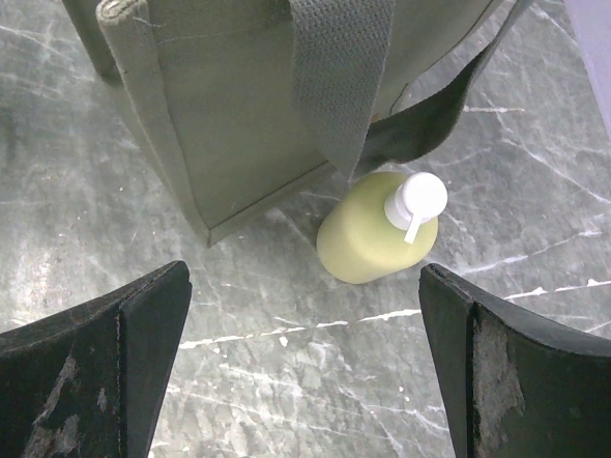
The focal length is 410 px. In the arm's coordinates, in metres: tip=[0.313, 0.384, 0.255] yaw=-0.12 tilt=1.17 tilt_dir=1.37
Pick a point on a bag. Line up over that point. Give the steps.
Bag: at (248, 81)
Going straight down, the gripper lands at: (263, 310)
Gap right in the picture ≈ -0.027 m
Gap up in the picture ≈ 0.085 m
Picture right, in the arm's axes = (cos(yaw), sin(yaw)) = (cos(-0.12), sin(-0.12)) = (0.993, -0.120)
Picture up, in the arm's axes = (-sin(yaw), cos(yaw)) = (0.120, 0.993)
Move = gap right * picture right + gap up * picture up = -0.027 * (0.993, -0.120) + 0.085 * (0.120, 0.993) = (-0.017, 0.088) m
Target = tip + move = (0.313, 0.384) + (-0.017, 0.088) = (0.296, 0.472) m
Length of the move = sqrt((-0.017)^2 + 0.088^2) = 0.090 m
Lined up before the move (within 0.02 m)? 0.090 >= 0.02, so no
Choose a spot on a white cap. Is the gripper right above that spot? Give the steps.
White cap: at (418, 200)
Going straight down, the gripper lands at: (263, 310)
Gap right in the picture ≈ 0.082 m
Gap up in the picture ≈ 0.057 m
Picture right, in the arm's axes = (cos(yaw), sin(yaw)) = (cos(-0.12), sin(-0.12)) = (0.993, -0.120)
Picture up, in the arm's axes = (-sin(yaw), cos(yaw)) = (0.120, 0.993)
Move = gap right * picture right + gap up * picture up = 0.082 * (0.993, -0.120) + 0.057 * (0.120, 0.993) = (0.088, 0.047) m
Target = tip + move = (0.313, 0.384) + (0.088, 0.047) = (0.401, 0.431) m
Length of the move = sqrt(0.088^2 + 0.047^2) = 0.100 m
Lined up (within 0.02 m)? 0.100 >= 0.02, so no
